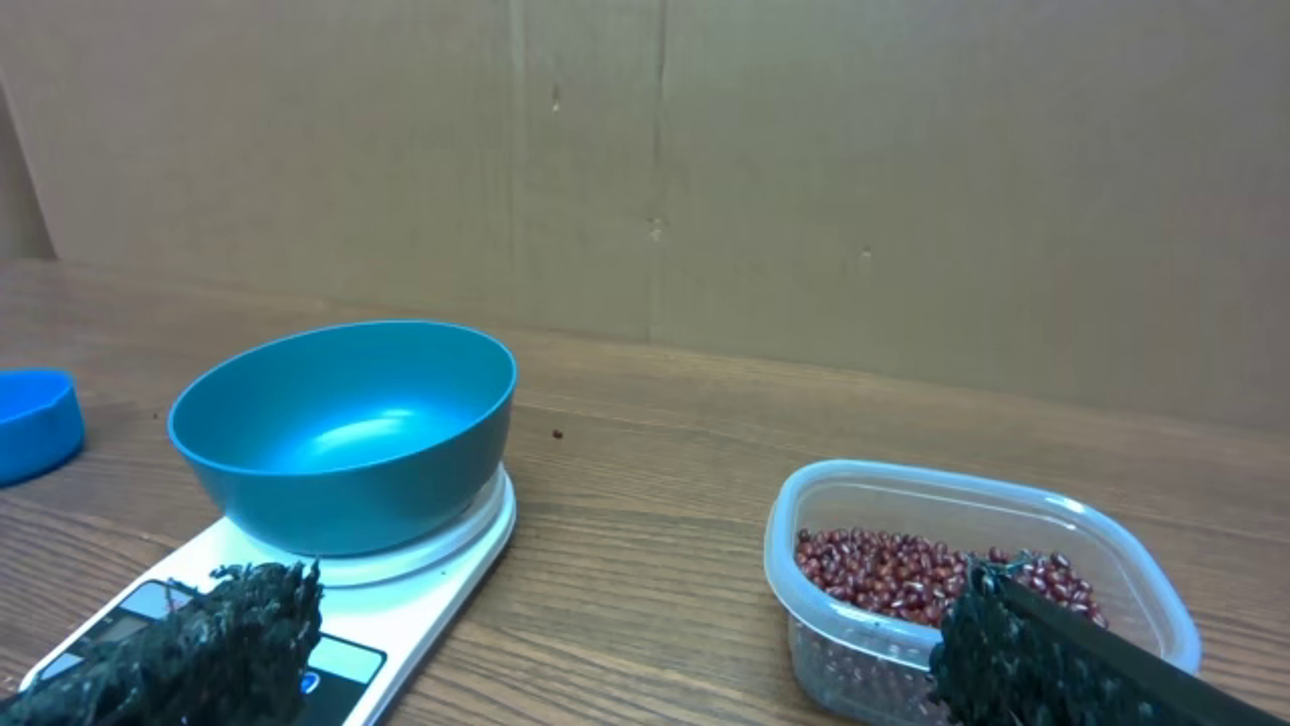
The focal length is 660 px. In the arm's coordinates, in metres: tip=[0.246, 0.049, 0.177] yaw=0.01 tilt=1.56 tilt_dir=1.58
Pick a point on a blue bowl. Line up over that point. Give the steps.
Blue bowl: pixel (337, 430)
Where the gripper would land: below the picture
Gap right in the picture: about -0.181 m
Gap up in the picture: about 0.270 m
Picture right, in the arm's axes = (cos(yaw), sin(yaw)) = (cos(0.01), sin(0.01)) = (1.000, 0.010)
Picture up, in the arm's axes = (-sin(yaw), cos(yaw)) = (-0.010, 1.000)
Move = gap right * picture right + gap up * picture up = -0.181 * (1.000, 0.010) + 0.270 * (-0.010, 1.000) = (-0.184, 0.268) m
New position = tip + move = (0.246, 0.049) + (-0.184, 0.268) = (0.062, 0.317) m
Length of the move = sqrt((-0.184)^2 + 0.268^2) = 0.325 m
Lined up already (within 0.02 m)? 0.325 >= 0.02, so no
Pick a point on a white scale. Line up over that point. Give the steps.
White scale: pixel (396, 591)
Where the gripper would land: below the picture
Gap right in the picture: about -0.112 m
Gap up in the picture: about 0.164 m
Picture right, in the arm's axes = (cos(yaw), sin(yaw)) = (cos(0.01), sin(0.01)) = (1.000, 0.010)
Picture up, in the arm's axes = (-sin(yaw), cos(yaw)) = (-0.010, 1.000)
Move = gap right * picture right + gap up * picture up = -0.112 * (1.000, 0.010) + 0.164 * (-0.010, 1.000) = (-0.114, 0.163) m
New position = tip + move = (0.246, 0.049) + (-0.114, 0.163) = (0.132, 0.212) m
Length of the move = sqrt((-0.114)^2 + 0.163^2) = 0.199 m
Lined up already (within 0.02 m)? 0.199 >= 0.02, so no
